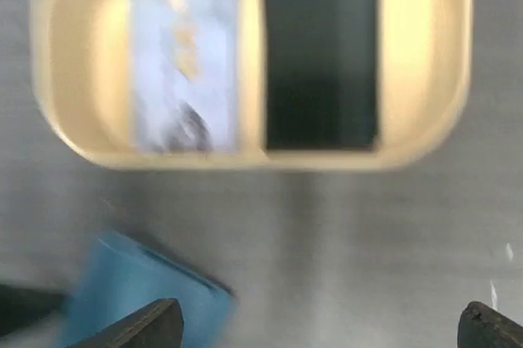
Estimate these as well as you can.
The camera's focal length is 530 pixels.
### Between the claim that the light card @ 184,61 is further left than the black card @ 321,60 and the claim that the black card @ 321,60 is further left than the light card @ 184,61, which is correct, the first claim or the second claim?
the first claim

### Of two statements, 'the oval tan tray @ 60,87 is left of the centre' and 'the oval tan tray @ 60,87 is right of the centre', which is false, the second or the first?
the second

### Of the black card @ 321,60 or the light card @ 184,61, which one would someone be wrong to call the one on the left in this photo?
the black card

